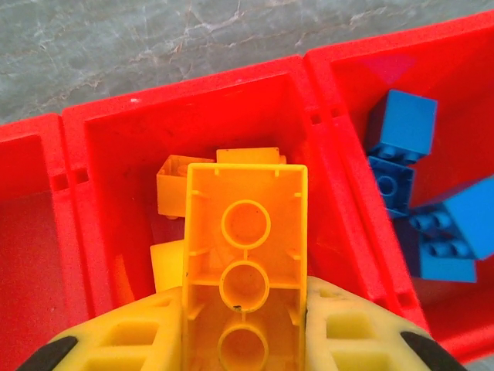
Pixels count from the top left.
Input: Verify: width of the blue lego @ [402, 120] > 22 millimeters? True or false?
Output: true
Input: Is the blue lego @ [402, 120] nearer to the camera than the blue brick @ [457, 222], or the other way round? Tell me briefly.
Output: The blue brick.
